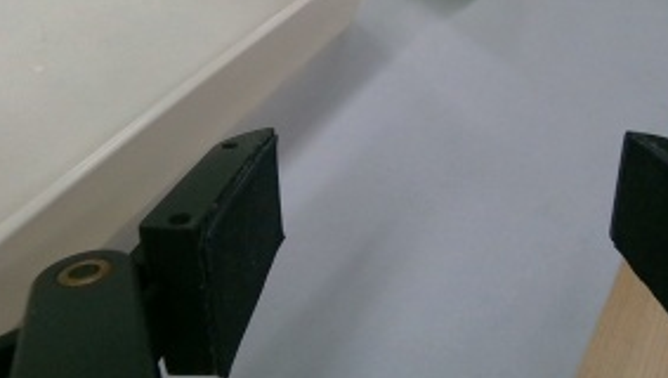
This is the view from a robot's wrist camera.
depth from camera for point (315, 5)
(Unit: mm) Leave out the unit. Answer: 157
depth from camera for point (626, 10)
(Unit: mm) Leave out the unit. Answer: 257
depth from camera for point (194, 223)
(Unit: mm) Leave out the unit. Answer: 72
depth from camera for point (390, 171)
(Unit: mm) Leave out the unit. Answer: 184
